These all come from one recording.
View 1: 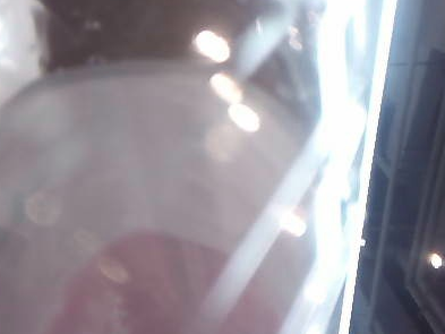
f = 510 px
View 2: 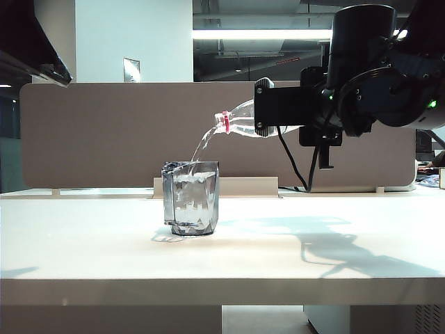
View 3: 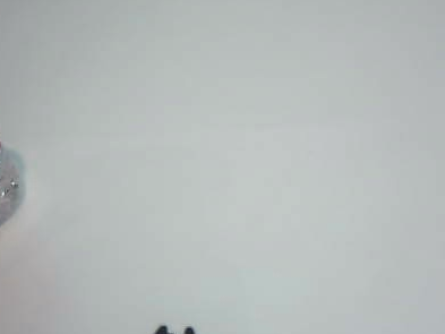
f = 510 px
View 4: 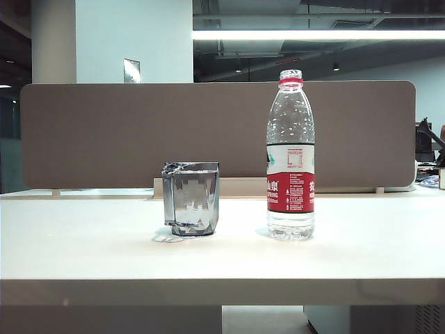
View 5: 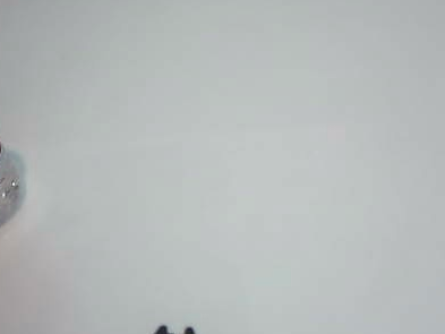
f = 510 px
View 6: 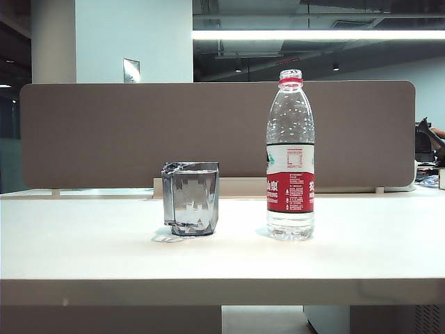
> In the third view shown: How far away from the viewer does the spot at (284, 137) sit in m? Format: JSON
{"answer_m": 0.3}
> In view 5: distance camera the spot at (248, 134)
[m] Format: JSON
{"answer_m": 0.3}
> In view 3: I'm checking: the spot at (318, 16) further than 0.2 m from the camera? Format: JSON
{"answer": true}
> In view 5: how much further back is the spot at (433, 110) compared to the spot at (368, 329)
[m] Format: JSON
{"answer_m": 0.1}
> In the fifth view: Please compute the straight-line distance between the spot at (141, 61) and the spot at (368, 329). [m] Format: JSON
{"answer_m": 0.3}
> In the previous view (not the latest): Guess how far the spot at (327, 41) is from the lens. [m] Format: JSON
{"answer_m": 0.4}
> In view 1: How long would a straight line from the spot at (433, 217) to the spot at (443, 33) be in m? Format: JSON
{"answer_m": 1.2}
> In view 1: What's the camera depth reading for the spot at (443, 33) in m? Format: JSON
{"answer_m": 3.1}
